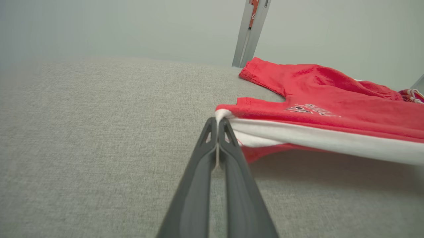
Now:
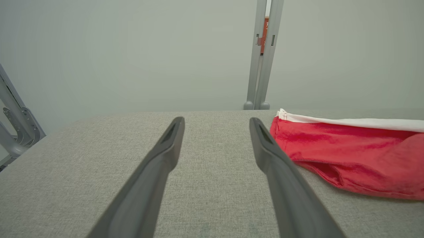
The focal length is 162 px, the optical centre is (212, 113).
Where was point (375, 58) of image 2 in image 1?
[356, 38]
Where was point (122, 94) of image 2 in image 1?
[95, 42]
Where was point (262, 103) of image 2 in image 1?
hidden
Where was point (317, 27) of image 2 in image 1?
out of view
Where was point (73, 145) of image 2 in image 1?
[38, 76]
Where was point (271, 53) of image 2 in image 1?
[263, 14]
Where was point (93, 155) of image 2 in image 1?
[63, 85]
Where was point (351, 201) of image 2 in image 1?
hidden
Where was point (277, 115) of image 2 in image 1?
moved
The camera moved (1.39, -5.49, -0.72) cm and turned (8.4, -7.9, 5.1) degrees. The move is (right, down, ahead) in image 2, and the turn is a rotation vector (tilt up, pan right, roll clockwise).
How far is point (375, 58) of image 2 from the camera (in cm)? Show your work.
In image 1: (356, 38)
Lens distortion: too large to triangulate
Estimated depth ≈ 58.6 cm
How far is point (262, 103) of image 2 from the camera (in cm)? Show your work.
In image 1: hidden, so can't triangulate
Estimated depth ≈ 68.4 cm
